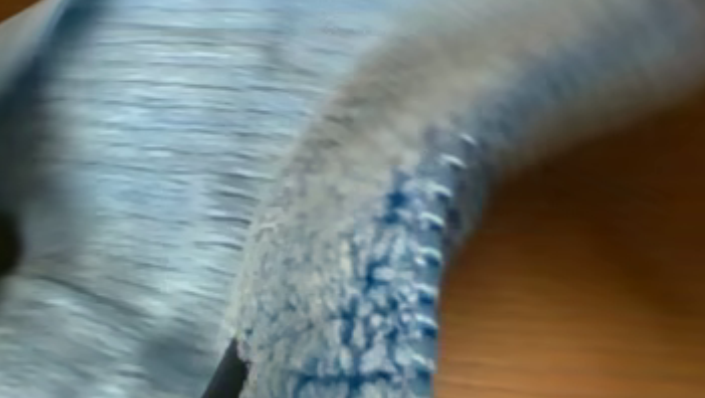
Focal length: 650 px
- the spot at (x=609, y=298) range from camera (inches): 6.6
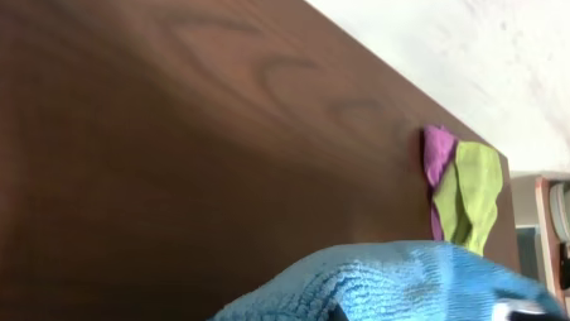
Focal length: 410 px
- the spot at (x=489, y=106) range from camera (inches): 28.9
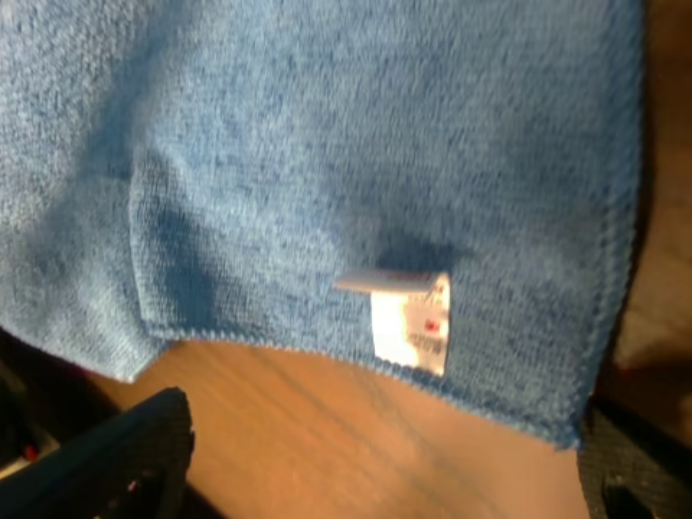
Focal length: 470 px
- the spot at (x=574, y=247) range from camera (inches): 3.1
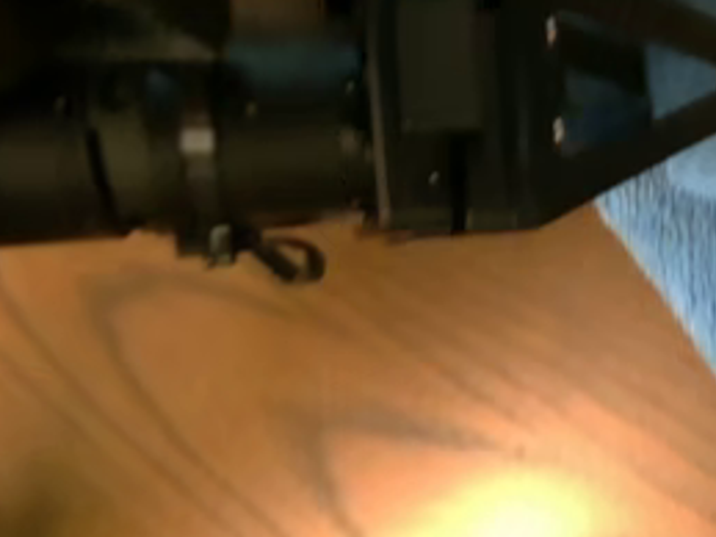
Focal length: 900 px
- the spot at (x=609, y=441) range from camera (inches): 10.4
